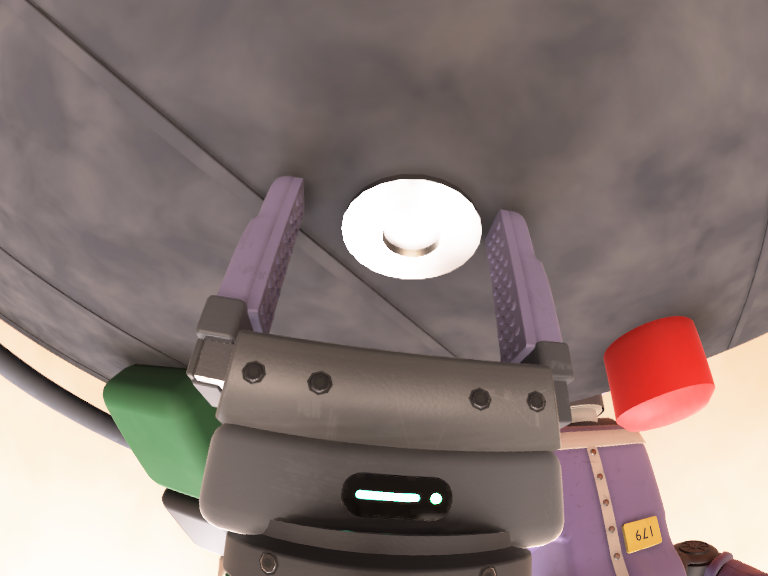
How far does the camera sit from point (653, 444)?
0.919 meters

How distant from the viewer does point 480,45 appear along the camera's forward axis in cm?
7.8

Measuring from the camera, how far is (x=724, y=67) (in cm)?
6.2

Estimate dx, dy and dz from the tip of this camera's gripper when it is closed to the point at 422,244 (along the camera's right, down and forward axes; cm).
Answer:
(0.9, 1.1, 1.4)

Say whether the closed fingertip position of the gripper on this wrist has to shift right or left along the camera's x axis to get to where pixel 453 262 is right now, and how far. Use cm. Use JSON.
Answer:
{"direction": "right", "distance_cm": 2.2}

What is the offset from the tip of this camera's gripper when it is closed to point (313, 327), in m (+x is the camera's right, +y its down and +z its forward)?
(-0.045, 0.050, 0.072)

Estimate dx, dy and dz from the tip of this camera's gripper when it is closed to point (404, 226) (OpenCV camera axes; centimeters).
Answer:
(0.2, 0.5, 0.7)

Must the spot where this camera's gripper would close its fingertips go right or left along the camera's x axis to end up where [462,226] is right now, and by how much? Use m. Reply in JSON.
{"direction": "right", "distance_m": 0.022}

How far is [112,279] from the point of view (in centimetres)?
17.6

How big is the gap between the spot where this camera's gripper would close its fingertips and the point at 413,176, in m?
0.016

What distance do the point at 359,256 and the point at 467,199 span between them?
0.049m

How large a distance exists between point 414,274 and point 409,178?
4.8 centimetres

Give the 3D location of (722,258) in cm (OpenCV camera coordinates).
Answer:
(17.1, -1.5, 12.7)

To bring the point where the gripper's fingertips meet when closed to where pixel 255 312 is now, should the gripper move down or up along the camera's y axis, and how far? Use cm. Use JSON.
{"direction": "down", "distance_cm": 3.4}

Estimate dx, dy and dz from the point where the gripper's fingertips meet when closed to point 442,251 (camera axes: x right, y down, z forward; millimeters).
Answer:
(17, 14, 11)

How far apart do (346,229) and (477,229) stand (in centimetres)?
4.8

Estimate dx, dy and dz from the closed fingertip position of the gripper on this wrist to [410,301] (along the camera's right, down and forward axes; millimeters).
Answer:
(7, 35, 46)

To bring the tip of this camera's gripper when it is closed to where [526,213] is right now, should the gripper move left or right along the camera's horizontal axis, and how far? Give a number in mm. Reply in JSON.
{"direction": "right", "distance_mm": 46}

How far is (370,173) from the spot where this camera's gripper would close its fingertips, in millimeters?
18

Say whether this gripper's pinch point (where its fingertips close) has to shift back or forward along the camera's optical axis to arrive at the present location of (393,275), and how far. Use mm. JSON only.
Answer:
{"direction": "forward", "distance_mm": 26}
